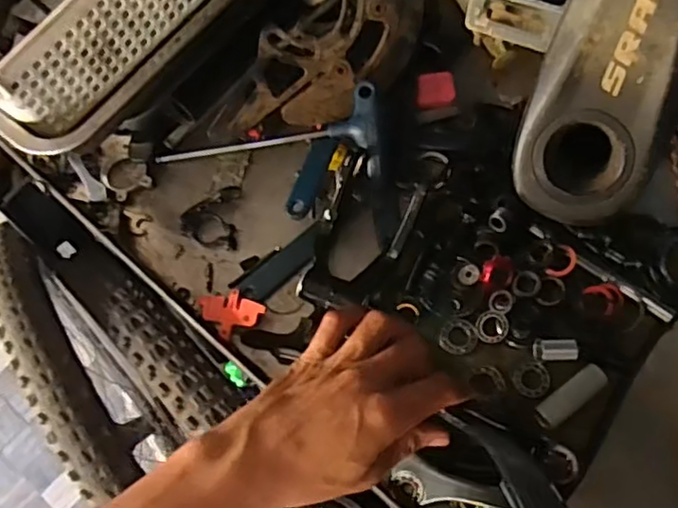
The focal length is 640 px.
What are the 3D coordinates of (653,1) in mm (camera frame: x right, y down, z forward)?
(91, -73, 183)

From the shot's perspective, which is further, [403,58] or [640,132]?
[403,58]

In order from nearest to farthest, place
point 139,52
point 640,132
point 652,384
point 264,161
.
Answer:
point 640,132, point 652,384, point 139,52, point 264,161

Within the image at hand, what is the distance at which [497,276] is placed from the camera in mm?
477

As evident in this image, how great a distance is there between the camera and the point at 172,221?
0.543 m

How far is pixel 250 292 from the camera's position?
49.9 centimetres

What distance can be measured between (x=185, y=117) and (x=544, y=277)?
32.2 cm

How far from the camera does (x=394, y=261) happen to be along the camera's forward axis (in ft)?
1.615

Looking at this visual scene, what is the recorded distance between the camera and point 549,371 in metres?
0.450

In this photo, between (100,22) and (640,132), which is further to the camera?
(100,22)

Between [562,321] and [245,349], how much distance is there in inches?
9.31

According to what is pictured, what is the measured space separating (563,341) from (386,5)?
290 mm

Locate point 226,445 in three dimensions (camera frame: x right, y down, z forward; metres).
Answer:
(-0.062, 0.107, 0.361)

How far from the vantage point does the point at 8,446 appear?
1.347 meters

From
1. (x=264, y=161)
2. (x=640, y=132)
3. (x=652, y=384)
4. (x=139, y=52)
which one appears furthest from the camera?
(x=264, y=161)

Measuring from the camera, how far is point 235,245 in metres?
0.524

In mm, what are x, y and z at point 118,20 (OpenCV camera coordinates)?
(-151, -162, 469)

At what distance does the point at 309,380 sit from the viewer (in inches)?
15.40

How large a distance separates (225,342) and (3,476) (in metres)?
1.112

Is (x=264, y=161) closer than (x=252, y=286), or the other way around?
(x=252, y=286)

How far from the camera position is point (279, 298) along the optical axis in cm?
50.4

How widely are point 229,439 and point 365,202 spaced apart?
8.97 inches
